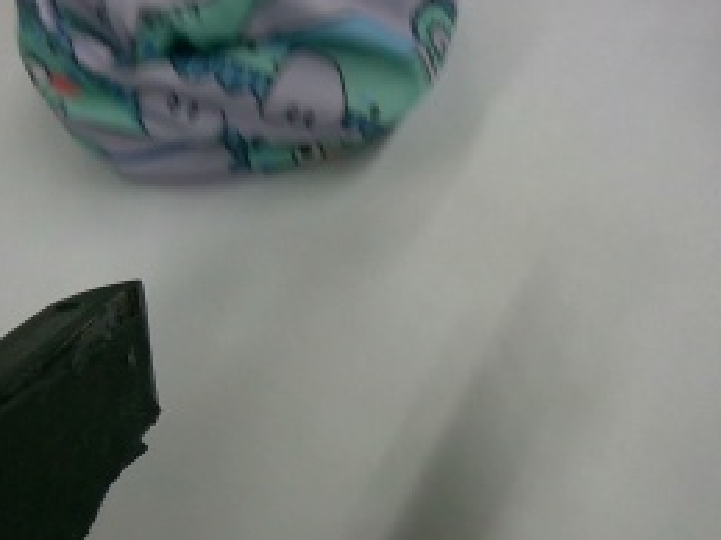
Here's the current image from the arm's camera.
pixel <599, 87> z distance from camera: 21.3 centimeters
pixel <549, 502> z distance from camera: 15.8 centimeters
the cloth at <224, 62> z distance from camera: 15.1 centimeters
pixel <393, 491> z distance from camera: 16.1 centimeters
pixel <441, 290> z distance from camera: 18.4 centimeters
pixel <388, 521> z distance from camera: 15.8 centimeters
